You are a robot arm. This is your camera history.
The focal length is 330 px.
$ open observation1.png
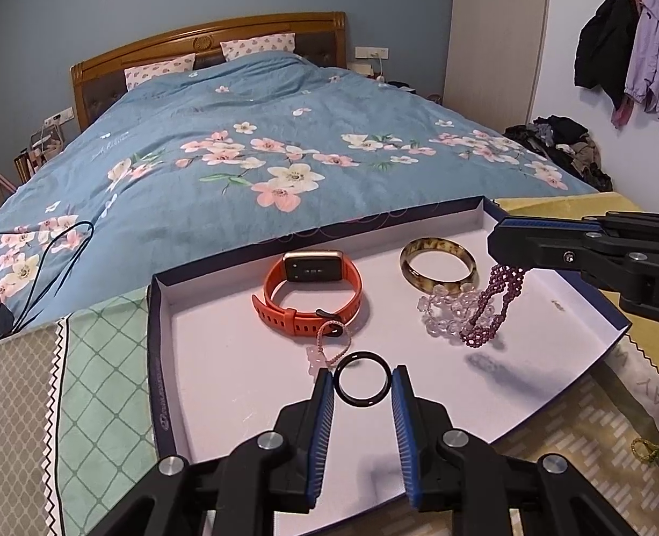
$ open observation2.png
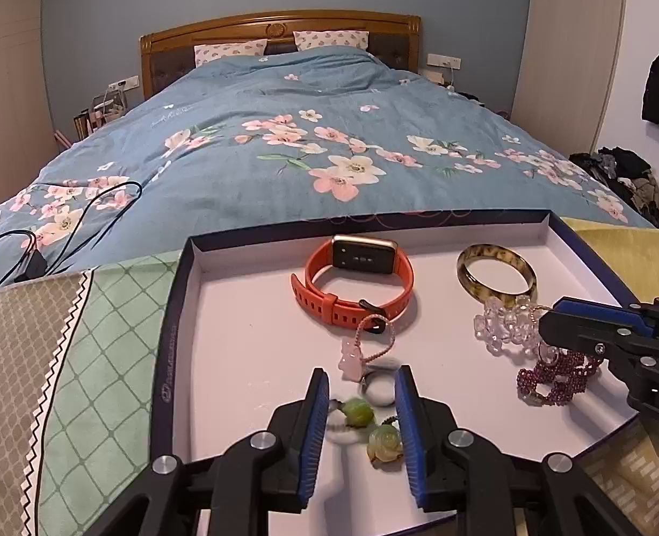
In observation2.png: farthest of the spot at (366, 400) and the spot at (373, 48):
spot at (373, 48)
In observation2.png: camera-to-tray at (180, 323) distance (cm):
17.0
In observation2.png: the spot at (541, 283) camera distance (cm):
21.6
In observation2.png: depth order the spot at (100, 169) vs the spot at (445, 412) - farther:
spot at (100, 169)
